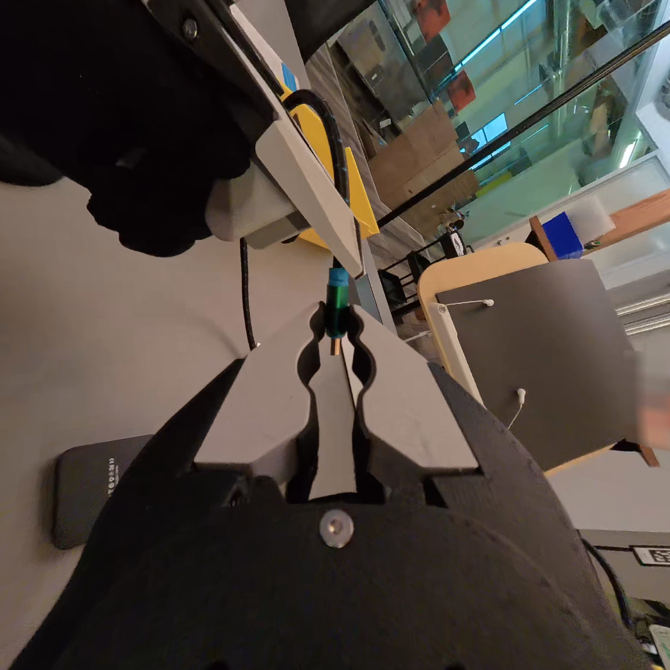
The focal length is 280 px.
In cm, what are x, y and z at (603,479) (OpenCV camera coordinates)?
(324.3, 174.3, 339.5)

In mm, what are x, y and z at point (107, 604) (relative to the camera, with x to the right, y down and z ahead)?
(-33, 39, 41)

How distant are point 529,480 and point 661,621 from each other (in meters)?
8.466

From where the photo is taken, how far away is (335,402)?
432 mm

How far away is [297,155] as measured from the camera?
10.8 cm

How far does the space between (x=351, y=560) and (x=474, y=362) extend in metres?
0.416

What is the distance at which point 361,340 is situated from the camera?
4.15 inches

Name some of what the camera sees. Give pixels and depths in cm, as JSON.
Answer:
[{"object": "black switch box", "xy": [90, 489], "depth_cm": 19.0}, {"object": "dark board", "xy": [526, 362], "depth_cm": 42.2}, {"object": "green HDMI plug", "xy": [335, 312], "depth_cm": 13.8}]

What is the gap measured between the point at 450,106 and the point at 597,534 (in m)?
6.862

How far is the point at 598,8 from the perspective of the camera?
3342 millimetres

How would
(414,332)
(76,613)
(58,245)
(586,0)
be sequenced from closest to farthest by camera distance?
(76,613), (58,245), (414,332), (586,0)

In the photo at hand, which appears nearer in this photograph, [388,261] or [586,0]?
[388,261]

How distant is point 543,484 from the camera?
6.0cm

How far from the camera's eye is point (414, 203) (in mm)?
1798

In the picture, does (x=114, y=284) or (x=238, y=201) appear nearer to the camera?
(x=238, y=201)

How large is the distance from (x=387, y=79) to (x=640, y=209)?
3.964 m

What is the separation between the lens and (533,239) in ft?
4.938

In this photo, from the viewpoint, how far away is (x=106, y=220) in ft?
0.443
